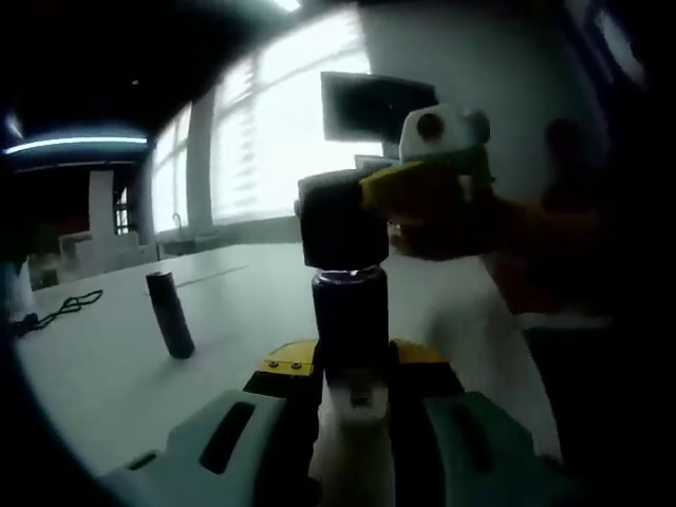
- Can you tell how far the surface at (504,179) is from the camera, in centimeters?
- 91.2 centimeters
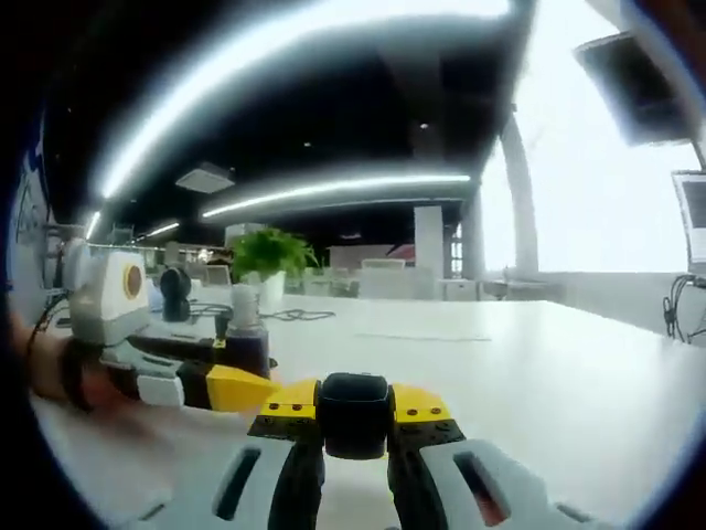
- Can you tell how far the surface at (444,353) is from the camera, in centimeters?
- 34.7 centimeters
